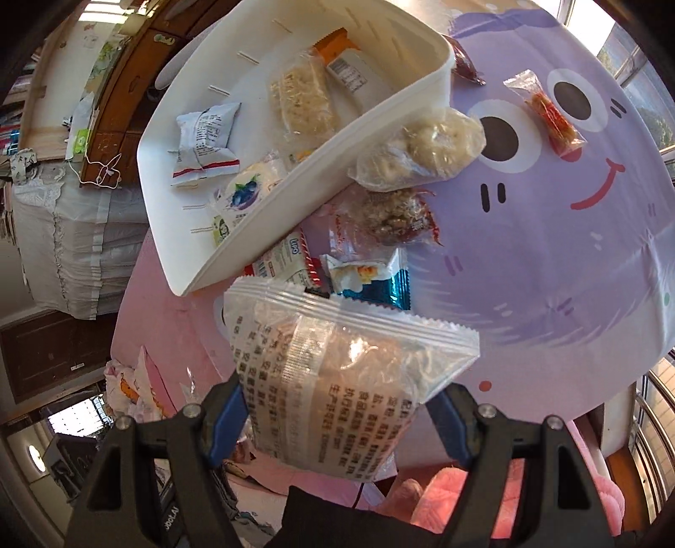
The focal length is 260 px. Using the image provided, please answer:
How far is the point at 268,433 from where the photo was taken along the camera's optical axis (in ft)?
0.317

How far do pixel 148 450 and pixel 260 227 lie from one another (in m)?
0.141

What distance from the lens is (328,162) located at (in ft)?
0.395

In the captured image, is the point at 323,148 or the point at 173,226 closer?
the point at 323,148

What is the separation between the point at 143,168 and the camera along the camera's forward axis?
0.235 metres

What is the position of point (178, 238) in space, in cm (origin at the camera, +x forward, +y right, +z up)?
(25.4, -18.6, 6.0)

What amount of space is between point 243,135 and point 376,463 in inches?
12.35

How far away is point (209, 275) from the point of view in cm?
18.7

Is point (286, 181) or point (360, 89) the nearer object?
point (286, 181)

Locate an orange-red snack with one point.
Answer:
(549, 114)

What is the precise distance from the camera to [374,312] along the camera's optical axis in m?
0.089

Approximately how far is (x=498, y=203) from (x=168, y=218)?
332 mm

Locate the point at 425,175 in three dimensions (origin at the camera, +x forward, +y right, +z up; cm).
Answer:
(12.2, 4.6, 6.1)

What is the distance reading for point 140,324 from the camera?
2.641 feet

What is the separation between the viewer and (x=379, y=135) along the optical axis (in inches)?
4.45

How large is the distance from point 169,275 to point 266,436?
8.35 inches

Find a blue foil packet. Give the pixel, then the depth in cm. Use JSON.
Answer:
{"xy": [371, 283], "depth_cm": 18.5}

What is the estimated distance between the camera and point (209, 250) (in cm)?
28.2

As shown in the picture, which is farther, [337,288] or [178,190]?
[178,190]
